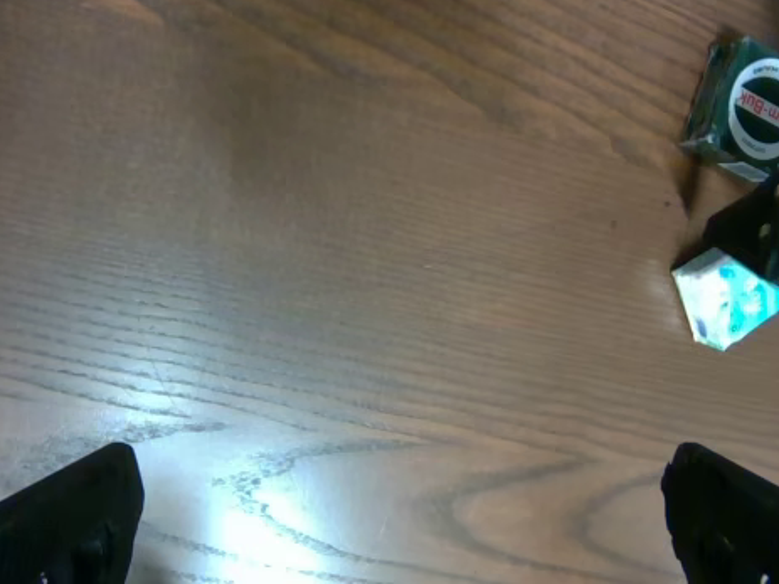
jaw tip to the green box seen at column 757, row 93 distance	326 mm
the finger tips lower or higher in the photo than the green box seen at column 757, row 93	lower
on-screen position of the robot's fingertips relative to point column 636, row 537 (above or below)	above
